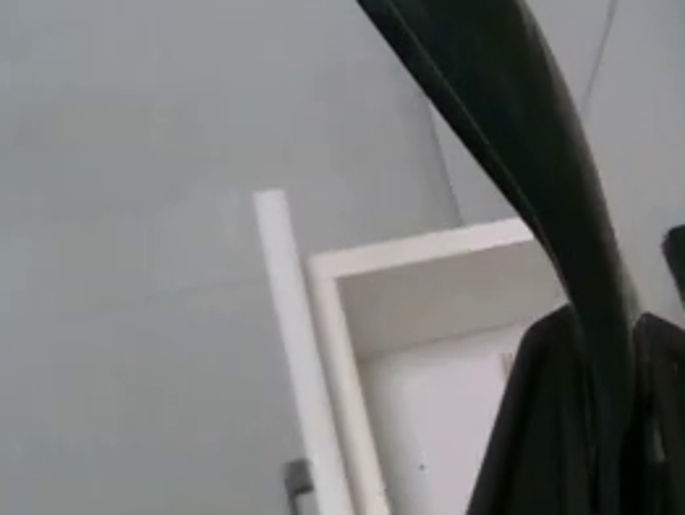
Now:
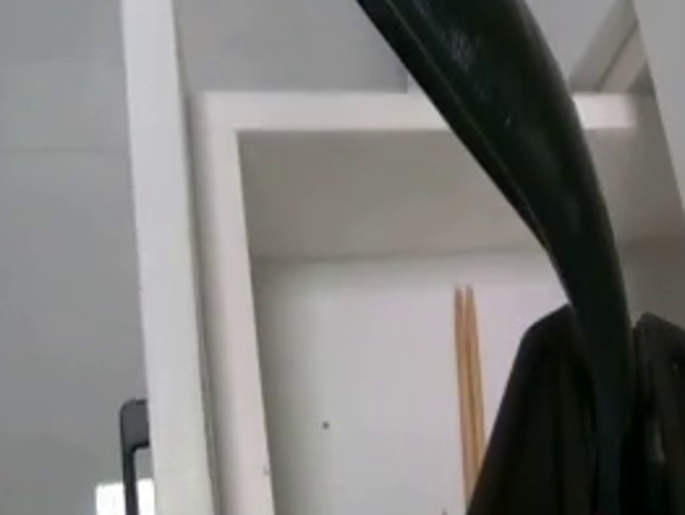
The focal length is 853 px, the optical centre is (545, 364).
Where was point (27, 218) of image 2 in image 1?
[180, 345]
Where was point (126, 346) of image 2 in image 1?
[267, 433]
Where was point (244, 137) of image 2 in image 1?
[340, 280]
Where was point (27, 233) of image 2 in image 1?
[181, 357]
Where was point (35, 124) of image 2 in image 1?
[175, 271]
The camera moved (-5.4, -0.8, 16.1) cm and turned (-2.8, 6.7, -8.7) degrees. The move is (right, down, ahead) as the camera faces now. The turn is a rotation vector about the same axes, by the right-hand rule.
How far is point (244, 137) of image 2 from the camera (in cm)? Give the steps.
Match in image 1: (340, 280)
Lens distortion: small
Corrected for the turn = (340, 280) rotated by (2.8, -6.7, 8.7) degrees = (249, 195)
Disparity in y = 195 − 137 = 58 px
Pixels from centre = 195 − 364 = -169 px
Depth = (focal length × move down − pixels from centre × move ahead) / disparity = (853 × (-0.8) − (-169) × 16.1) / 58 = (-682.4 − (-2720.9)) / 58 = 2038.5 / 58 = 35.1 cm
